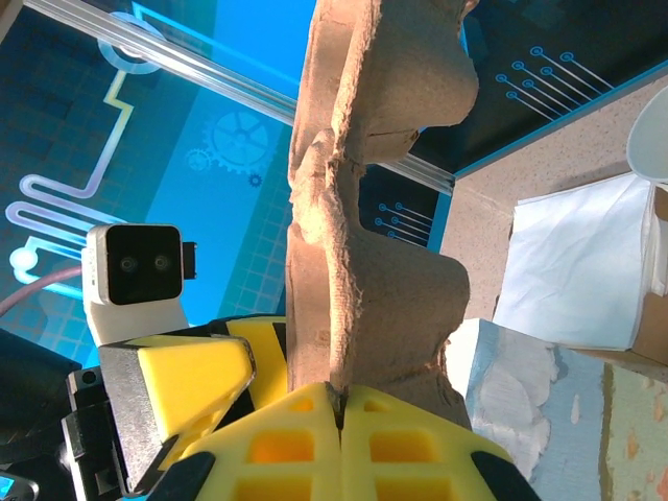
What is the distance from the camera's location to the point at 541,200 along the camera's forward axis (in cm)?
57.1

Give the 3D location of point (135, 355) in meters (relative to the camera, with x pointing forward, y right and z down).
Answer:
(0.148, -0.073, 0.037)

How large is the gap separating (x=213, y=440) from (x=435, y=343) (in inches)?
2.41

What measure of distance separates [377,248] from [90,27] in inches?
37.67

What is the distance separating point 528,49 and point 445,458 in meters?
0.690

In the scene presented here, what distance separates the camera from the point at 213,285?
81.4 cm

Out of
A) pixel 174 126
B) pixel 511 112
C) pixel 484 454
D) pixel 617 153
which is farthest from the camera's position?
pixel 174 126

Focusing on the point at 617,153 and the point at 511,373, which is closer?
the point at 511,373

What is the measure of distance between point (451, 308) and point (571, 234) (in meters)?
0.478

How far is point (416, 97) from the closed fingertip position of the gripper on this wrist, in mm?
81

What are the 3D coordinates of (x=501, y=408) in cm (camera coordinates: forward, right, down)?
(27.5, 11.2, 10.4)

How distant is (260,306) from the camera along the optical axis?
83.8 centimetres

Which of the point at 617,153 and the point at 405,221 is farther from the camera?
the point at 405,221

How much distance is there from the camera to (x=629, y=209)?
437mm

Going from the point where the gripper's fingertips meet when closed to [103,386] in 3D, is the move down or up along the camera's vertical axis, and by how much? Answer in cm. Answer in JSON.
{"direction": "down", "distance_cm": 2.7}

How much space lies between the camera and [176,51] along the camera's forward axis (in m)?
0.823

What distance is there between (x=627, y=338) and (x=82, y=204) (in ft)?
2.831

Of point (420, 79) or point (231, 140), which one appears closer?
point (420, 79)

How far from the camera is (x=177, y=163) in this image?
2.712ft

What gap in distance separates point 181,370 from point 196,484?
3.86 inches

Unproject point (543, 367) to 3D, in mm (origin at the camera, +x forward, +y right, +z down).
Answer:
(293, 150, 82)

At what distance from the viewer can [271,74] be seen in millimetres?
832

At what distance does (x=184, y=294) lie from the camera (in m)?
0.795

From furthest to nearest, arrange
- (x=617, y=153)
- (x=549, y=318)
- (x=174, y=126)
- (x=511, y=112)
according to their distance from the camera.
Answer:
1. (x=174, y=126)
2. (x=511, y=112)
3. (x=617, y=153)
4. (x=549, y=318)

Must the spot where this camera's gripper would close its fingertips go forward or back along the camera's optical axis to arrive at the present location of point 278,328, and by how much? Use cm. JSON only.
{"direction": "forward", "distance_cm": 9.9}

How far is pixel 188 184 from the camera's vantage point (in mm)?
827

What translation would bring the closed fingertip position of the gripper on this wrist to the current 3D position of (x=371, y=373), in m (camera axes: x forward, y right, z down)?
(0.000, 0.007, -0.008)
